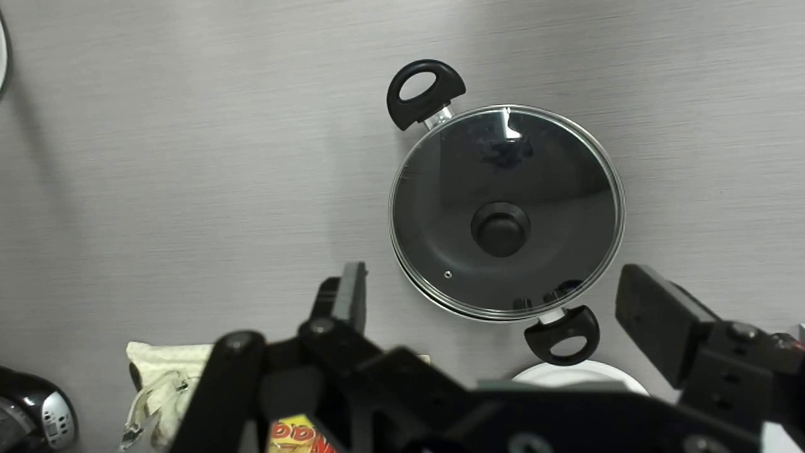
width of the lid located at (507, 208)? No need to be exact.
25 cm.
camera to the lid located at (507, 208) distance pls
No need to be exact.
46 cm.
